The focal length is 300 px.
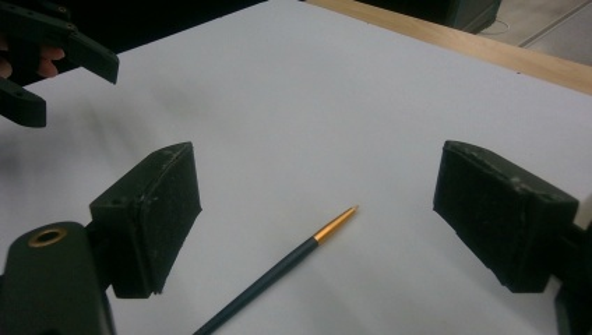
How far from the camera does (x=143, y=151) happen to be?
0.28m

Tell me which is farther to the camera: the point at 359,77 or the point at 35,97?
the point at 359,77

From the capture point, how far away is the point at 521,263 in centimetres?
6.9

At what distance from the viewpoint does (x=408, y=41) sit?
14.83 inches

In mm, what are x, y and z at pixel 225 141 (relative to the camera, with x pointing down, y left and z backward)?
(-23, 63, -276)

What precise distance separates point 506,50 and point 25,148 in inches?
21.83

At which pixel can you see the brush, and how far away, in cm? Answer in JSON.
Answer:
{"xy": [279, 268], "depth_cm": 18.2}

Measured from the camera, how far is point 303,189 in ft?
0.75

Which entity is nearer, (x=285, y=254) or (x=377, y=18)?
(x=285, y=254)

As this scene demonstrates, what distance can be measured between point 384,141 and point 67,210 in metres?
0.26

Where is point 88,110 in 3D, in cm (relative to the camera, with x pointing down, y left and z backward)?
(-6.3, 23.0, -33.5)

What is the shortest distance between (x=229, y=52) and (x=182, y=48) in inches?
2.95

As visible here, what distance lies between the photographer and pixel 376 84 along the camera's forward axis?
31.8 centimetres

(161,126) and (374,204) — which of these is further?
(161,126)

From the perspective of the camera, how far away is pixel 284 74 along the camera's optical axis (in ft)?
1.15

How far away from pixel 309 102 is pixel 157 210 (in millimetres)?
250

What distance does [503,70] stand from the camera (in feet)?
1.03

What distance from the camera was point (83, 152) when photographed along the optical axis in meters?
0.28
